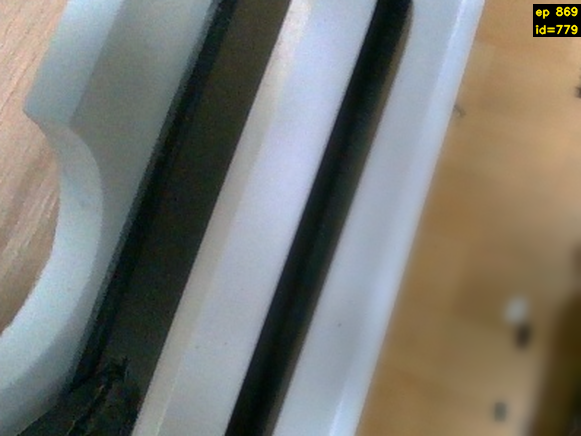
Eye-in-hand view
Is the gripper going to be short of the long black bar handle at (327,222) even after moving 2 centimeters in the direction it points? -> nope
